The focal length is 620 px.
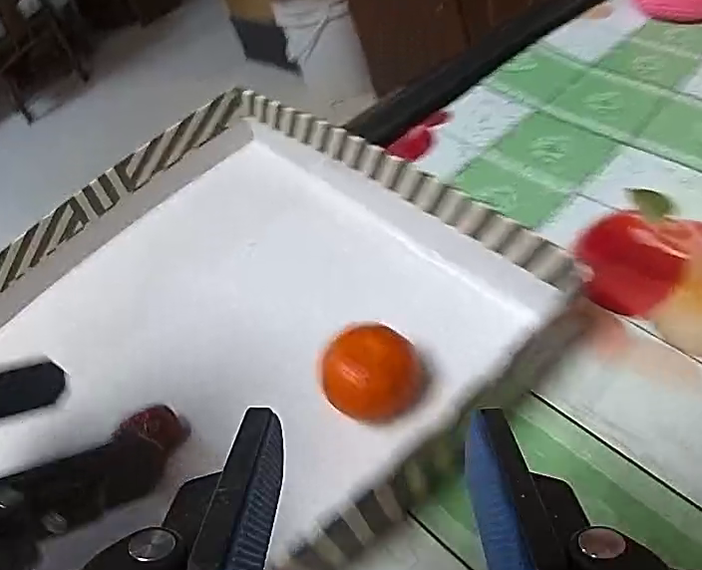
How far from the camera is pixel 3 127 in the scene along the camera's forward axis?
2.91 m

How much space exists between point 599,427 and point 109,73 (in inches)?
126.56

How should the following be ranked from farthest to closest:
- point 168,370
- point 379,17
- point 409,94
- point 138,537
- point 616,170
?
point 379,17 > point 409,94 > point 616,170 > point 168,370 > point 138,537

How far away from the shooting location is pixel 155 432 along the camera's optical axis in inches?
8.44

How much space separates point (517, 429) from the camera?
200 mm

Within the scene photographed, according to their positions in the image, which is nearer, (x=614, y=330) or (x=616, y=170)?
(x=614, y=330)

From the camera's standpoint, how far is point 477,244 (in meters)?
0.22

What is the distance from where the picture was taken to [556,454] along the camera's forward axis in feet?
0.62

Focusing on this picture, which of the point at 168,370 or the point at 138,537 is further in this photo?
the point at 168,370

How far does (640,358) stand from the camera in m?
0.20

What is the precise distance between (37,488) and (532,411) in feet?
0.51

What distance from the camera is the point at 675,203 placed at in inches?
9.63

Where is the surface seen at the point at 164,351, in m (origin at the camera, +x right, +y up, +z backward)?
(-0.081, -0.029, -0.256)

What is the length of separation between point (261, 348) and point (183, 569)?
169 mm

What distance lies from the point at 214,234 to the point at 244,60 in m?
2.32

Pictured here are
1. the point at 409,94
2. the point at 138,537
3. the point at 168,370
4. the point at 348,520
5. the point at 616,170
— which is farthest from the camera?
the point at 409,94

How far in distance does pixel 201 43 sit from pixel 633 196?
9.320ft

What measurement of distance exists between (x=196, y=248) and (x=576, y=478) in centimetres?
20.2

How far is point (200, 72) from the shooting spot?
2.46 metres

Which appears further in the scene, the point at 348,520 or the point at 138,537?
the point at 348,520

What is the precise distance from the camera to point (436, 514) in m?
0.19

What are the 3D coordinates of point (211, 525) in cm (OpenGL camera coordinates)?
(-2.0, -3.5, -8.3)

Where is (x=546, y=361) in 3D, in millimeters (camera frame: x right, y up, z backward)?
(65, -25, -196)
